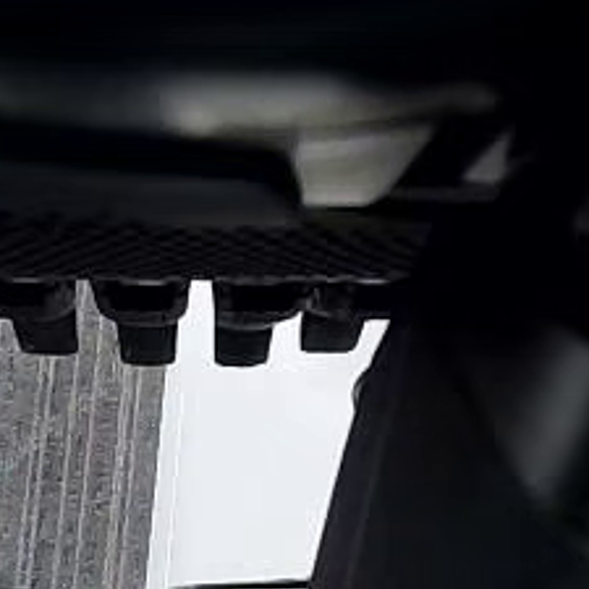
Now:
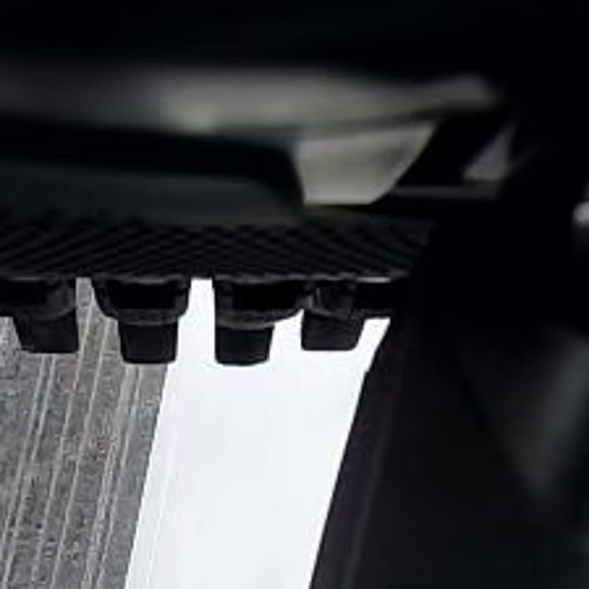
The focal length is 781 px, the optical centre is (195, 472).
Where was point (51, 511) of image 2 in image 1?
[70, 464]
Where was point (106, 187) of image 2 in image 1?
on the gripper
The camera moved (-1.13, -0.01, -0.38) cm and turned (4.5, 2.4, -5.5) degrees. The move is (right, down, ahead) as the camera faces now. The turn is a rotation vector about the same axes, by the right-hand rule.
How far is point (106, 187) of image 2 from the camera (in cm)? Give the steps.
In image 1: it moves with the camera, so can't triangulate
Estimated depth ≈ 5.6 cm
